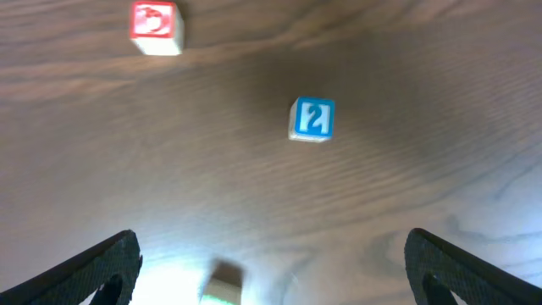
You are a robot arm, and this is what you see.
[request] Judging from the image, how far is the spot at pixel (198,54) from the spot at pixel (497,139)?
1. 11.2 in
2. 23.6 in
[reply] 1
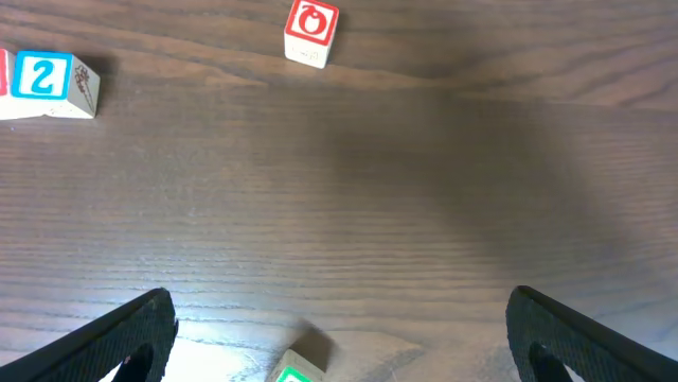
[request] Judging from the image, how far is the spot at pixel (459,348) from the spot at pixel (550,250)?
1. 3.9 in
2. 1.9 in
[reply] 1
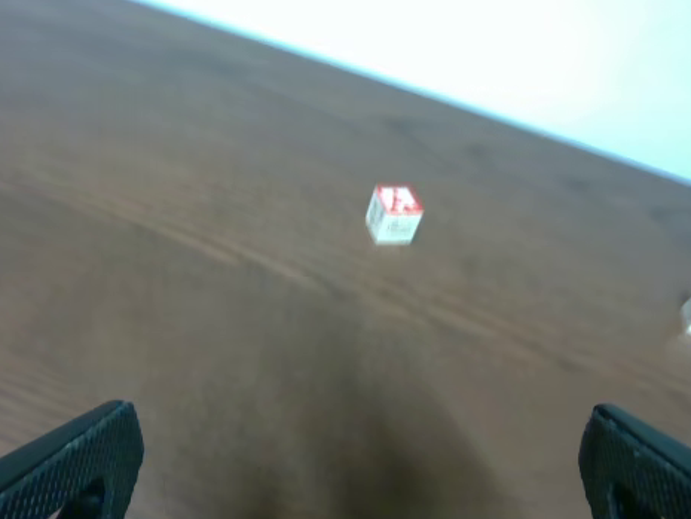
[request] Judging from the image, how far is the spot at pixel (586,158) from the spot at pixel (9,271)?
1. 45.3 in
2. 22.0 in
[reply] 2
